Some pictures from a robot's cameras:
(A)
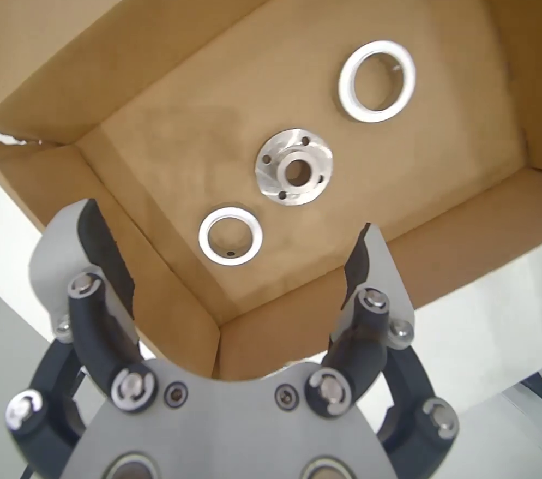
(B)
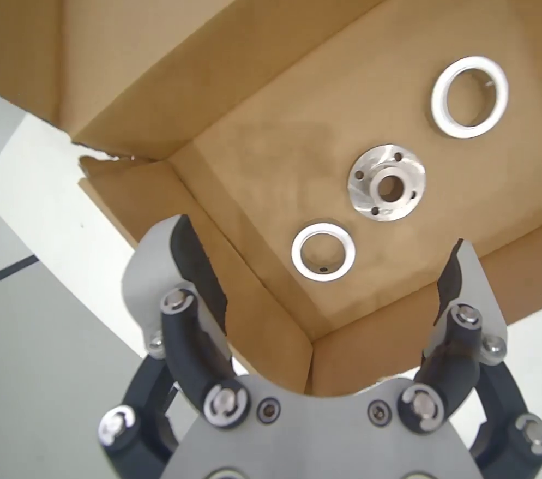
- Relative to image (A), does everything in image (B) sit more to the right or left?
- right
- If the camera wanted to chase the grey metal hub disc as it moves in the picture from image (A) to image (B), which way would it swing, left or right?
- right
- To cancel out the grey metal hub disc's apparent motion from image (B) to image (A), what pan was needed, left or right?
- left
